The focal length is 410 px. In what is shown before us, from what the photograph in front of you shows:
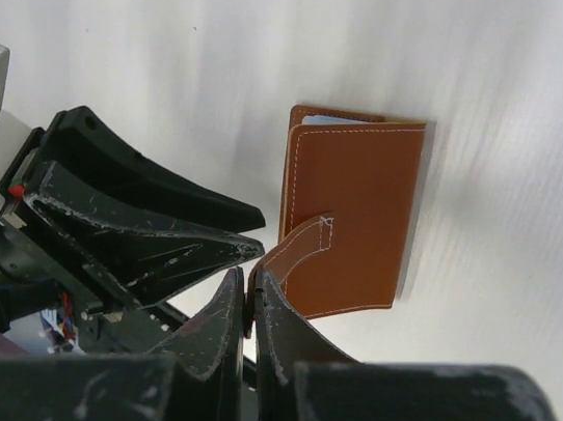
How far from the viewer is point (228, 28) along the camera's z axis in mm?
276

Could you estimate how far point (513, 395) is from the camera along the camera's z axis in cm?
3.3

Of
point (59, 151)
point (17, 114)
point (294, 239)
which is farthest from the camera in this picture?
point (17, 114)

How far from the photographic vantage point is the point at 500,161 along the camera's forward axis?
0.648ft

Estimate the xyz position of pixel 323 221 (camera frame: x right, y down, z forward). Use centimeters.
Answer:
(2.0, 0.5, 19.9)

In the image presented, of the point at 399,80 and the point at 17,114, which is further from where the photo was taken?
the point at 17,114

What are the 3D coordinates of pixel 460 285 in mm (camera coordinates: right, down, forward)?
(95, 40, 218)

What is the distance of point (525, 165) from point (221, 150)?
0.191 meters

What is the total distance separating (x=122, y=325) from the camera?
16.31 inches

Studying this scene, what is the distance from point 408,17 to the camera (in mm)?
210

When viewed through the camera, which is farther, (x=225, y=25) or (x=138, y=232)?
(x=225, y=25)

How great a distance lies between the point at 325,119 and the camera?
0.765ft

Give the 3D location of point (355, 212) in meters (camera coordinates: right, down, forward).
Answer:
(0.037, 0.001, 0.205)

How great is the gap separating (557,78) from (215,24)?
0.205 meters

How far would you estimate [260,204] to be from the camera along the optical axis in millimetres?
287

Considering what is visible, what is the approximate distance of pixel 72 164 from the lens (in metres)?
0.206

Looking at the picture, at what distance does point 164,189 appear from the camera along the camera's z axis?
8.76 inches

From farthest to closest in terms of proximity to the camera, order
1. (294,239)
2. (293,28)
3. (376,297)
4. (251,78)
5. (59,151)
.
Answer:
(251,78), (293,28), (376,297), (59,151), (294,239)

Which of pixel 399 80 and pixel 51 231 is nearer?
pixel 51 231

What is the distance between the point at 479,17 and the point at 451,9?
14mm

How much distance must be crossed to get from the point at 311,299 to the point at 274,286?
9.6 centimetres

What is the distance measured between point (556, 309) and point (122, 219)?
0.212 metres

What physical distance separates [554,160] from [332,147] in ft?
0.321
